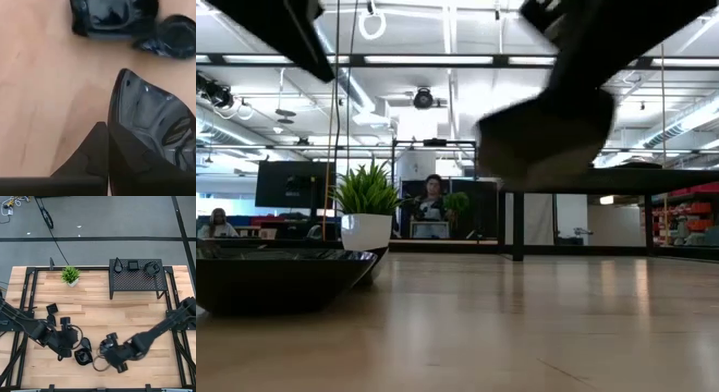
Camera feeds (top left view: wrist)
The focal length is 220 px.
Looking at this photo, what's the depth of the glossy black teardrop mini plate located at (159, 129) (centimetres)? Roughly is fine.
around 16 centimetres
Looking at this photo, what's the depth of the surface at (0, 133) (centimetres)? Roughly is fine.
around 18 centimetres
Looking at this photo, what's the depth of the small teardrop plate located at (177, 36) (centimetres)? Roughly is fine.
around 23 centimetres
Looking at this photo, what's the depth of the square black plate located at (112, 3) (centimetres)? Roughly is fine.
around 20 centimetres
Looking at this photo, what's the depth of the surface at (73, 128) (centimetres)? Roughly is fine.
around 20 centimetres
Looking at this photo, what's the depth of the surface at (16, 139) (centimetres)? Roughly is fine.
around 18 centimetres
